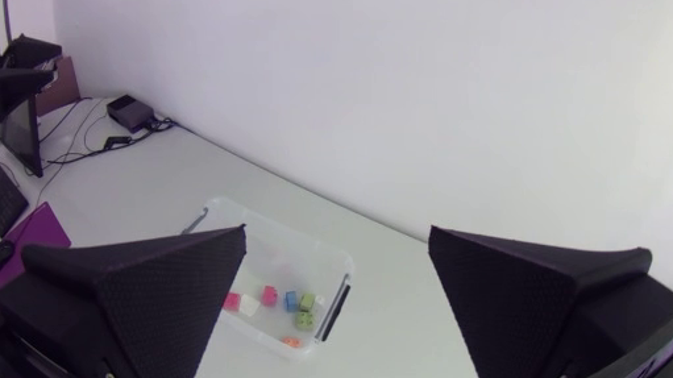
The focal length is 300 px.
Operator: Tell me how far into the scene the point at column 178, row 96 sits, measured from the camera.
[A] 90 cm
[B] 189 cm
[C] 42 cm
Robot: A
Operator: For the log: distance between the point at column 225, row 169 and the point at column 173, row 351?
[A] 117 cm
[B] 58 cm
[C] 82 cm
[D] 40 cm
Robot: C
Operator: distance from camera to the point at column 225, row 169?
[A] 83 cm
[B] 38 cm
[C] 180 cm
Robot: A
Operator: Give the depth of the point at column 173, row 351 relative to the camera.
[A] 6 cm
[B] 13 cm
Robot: A
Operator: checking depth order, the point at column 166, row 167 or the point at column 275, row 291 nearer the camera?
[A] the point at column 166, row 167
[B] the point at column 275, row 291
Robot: B
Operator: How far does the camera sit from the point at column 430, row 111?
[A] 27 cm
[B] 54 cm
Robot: B
